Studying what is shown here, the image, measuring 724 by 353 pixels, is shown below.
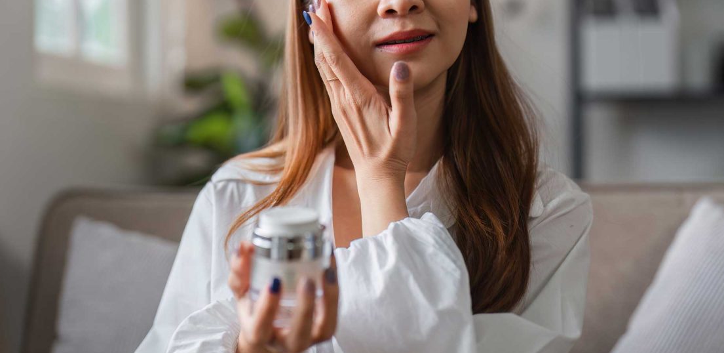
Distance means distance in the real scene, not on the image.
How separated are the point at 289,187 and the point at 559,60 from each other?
9.58 ft

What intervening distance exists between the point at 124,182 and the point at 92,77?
0.43 meters

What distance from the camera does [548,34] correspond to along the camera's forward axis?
144 inches

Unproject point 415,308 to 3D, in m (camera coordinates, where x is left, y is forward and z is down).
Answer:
(-0.06, 0.76, 0.14)

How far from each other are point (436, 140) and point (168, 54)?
2.38 meters

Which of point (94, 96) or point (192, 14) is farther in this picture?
point (192, 14)

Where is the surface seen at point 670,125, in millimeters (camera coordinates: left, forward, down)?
(-1570, 3610, -258)

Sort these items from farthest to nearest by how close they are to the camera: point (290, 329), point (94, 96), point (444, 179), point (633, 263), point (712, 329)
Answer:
point (94, 96) → point (633, 263) → point (712, 329) → point (444, 179) → point (290, 329)

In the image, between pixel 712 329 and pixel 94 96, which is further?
pixel 94 96

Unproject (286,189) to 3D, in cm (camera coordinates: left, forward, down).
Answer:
(11, 100, 2)

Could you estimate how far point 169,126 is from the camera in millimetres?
3030

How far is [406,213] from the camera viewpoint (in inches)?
33.8

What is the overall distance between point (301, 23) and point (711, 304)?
34.4 inches

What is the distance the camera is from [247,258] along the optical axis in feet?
1.96

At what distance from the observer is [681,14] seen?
350 cm

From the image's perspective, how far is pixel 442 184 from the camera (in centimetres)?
100

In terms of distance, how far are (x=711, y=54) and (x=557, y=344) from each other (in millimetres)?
2910

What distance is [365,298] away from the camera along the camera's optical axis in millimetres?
771

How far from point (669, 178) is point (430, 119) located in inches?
119

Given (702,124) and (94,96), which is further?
(702,124)

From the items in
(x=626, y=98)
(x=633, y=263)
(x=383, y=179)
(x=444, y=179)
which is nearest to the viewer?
(x=383, y=179)

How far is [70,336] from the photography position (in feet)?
4.79

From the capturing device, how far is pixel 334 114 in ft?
2.99
